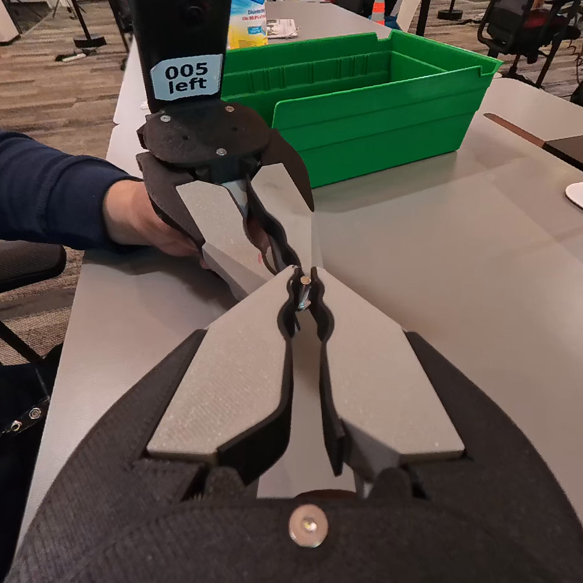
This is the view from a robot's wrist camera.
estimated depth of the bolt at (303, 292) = 131 mm
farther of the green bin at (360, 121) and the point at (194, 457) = the green bin at (360, 121)
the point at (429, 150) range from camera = 422 mm
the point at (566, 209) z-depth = 344 mm
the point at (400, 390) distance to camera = 75 mm
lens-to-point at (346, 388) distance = 76 mm
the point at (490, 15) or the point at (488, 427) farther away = the point at (490, 15)
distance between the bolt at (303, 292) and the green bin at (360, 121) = 292 mm
